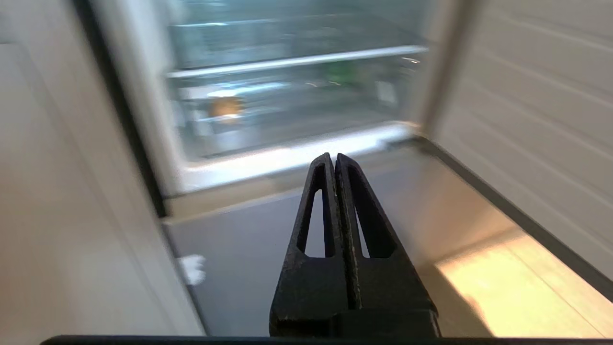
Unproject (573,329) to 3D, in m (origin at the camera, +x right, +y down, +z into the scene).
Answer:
(1.034, 0.607, 1.189)

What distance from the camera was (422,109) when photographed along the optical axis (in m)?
0.699

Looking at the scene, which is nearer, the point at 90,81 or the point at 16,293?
the point at 90,81

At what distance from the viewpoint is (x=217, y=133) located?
0.560m

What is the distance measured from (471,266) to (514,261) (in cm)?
21.5

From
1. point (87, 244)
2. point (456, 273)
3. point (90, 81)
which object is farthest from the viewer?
point (456, 273)

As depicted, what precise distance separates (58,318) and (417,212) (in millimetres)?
913

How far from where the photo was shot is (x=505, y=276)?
1.343 m

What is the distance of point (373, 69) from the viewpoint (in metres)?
0.615

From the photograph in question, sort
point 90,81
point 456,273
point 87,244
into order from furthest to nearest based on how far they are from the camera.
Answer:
point 456,273
point 87,244
point 90,81

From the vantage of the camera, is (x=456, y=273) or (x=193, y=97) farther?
(x=456, y=273)

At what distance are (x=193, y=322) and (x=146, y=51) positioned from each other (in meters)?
0.766

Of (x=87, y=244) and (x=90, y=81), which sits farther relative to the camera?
(x=87, y=244)

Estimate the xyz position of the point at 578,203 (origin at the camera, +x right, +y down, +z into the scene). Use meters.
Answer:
(0.377, 0.044, 0.425)

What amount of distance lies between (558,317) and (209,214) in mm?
1450

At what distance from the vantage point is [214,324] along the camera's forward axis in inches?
30.76

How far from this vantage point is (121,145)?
0.509 m

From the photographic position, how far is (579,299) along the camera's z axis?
4.195 feet

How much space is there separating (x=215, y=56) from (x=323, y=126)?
0.253 m

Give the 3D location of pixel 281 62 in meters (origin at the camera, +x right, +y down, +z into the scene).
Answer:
(-0.040, -0.187, 0.530)

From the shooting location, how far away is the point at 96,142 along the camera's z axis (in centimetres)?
48.8

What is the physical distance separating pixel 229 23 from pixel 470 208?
1.017 metres

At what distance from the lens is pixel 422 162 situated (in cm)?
70.6
